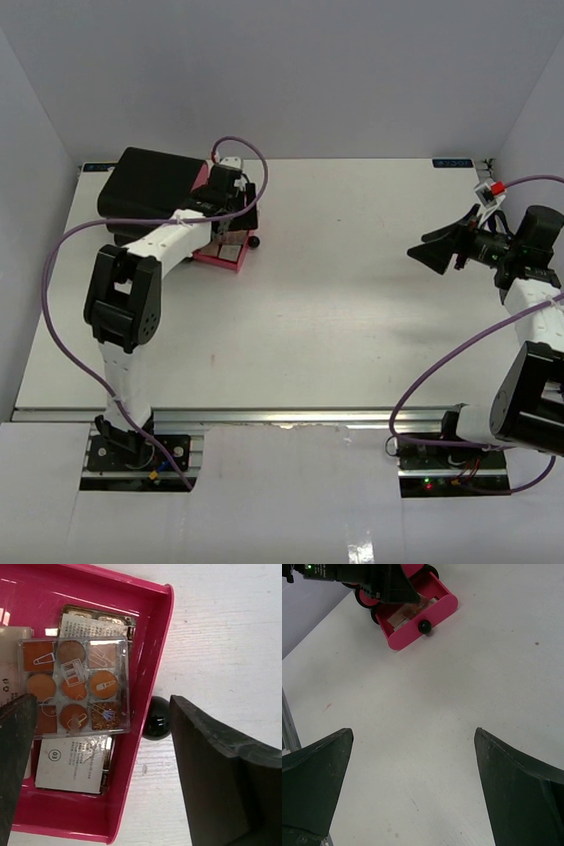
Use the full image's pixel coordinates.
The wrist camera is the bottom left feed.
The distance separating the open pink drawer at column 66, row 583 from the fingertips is 10.1 cm.
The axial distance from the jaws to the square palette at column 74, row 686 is 3.5 cm.
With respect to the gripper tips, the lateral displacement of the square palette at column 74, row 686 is 2.0 cm left.
